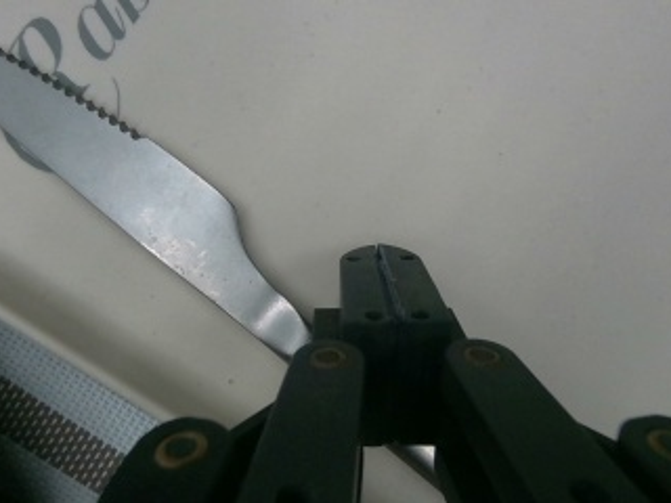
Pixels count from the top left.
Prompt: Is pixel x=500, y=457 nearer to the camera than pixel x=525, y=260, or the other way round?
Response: pixel x=500, y=457

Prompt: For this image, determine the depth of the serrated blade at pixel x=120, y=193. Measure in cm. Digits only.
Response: 10.9

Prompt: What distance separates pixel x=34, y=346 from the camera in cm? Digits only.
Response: 10.9

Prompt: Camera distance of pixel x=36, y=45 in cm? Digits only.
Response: 10.9

